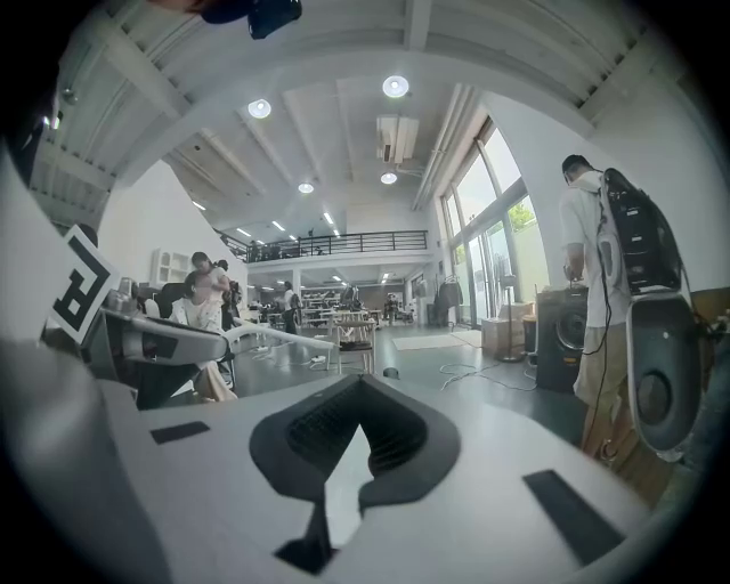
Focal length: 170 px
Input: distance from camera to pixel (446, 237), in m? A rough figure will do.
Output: Around 4.7 metres.
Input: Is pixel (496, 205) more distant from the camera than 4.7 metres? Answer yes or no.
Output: no
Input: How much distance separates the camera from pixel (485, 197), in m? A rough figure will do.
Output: Roughly 2.9 metres from the viewpoint.
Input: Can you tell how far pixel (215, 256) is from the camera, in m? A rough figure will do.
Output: Depth: 3.0 metres.
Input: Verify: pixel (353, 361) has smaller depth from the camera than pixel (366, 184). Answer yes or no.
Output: yes
